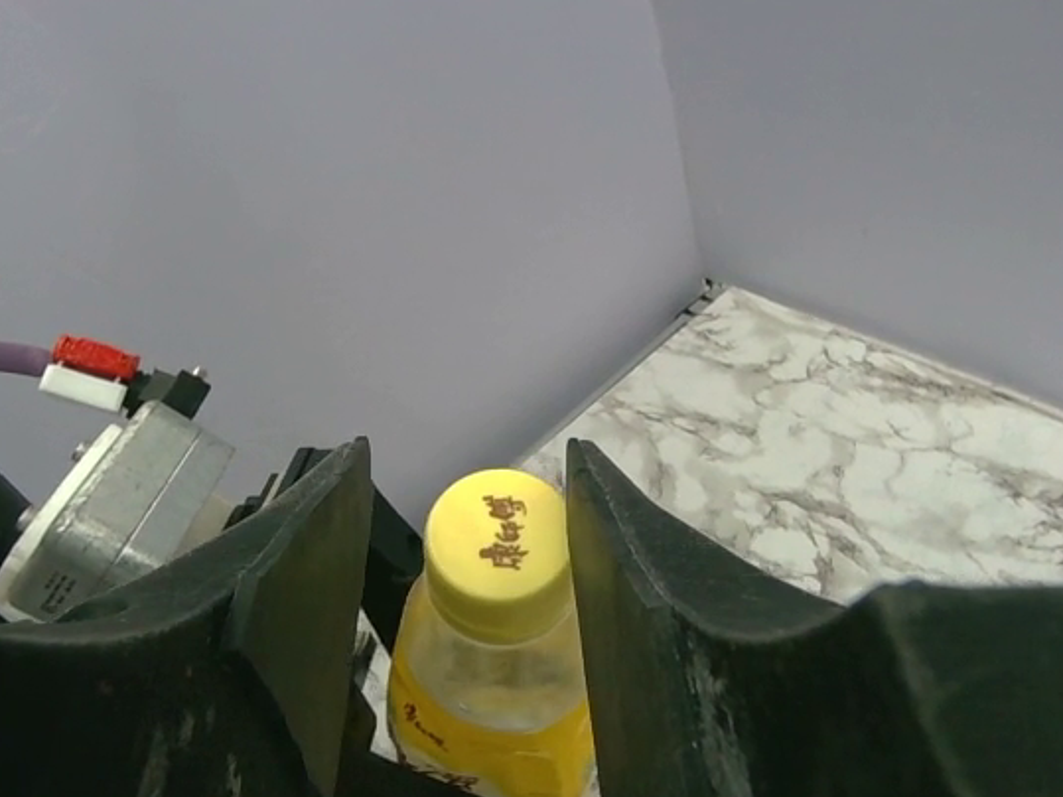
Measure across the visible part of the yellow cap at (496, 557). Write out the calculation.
Physical size: about 3.3 cm
Endpoints: (490, 470), (503, 643)
Apparent size = sqrt((503 - 490)^2 + (643 - 470)^2) = 173 px
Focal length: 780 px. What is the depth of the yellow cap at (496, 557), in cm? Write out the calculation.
Distance = focal length * physical size / apparent size = 780 * 3.3 / 173 = 14.9 cm
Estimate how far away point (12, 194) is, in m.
0.49
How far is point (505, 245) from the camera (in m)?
0.76
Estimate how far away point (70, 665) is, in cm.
4.7
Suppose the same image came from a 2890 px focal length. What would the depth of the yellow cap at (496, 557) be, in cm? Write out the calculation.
Distance = focal length * physical size / apparent size = 2890 * 3.3 / 173 = 55.1 cm
